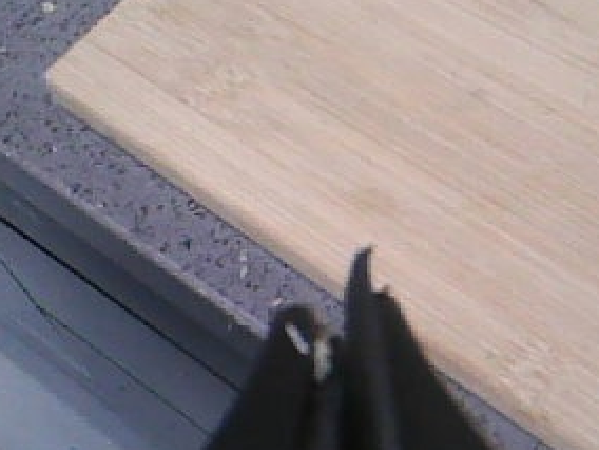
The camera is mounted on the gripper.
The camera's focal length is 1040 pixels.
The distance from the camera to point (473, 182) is 0.32 meters.
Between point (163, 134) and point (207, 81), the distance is 0.02 meters.
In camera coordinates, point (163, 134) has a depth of 0.33 meters.
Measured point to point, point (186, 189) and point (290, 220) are 0.04 meters apart.
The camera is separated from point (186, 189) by 0.33 meters.
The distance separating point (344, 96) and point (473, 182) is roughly 0.05 meters.
